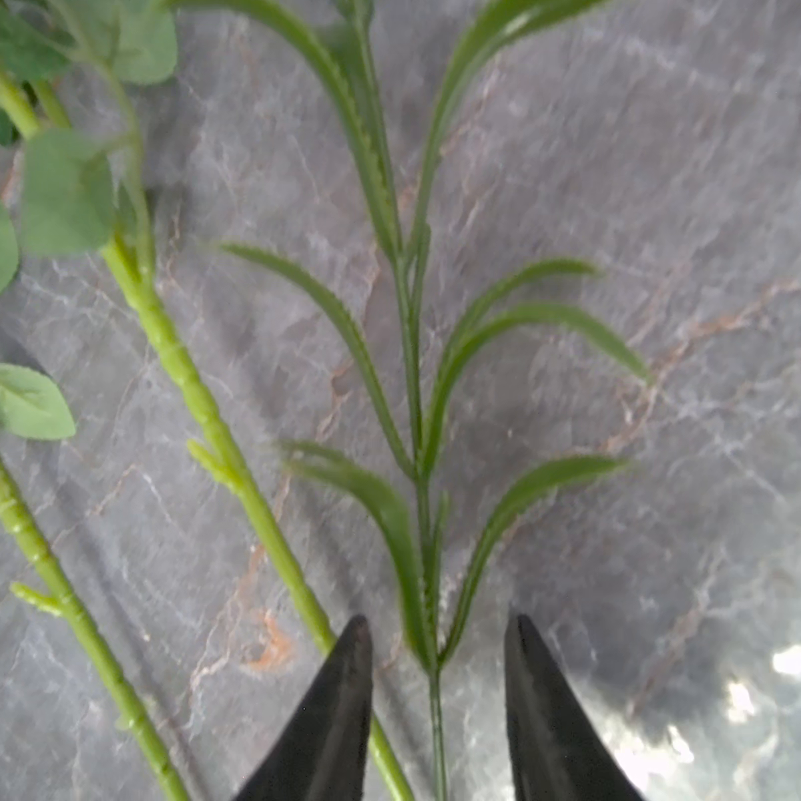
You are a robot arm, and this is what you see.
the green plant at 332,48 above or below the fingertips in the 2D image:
above
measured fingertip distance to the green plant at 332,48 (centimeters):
12.2
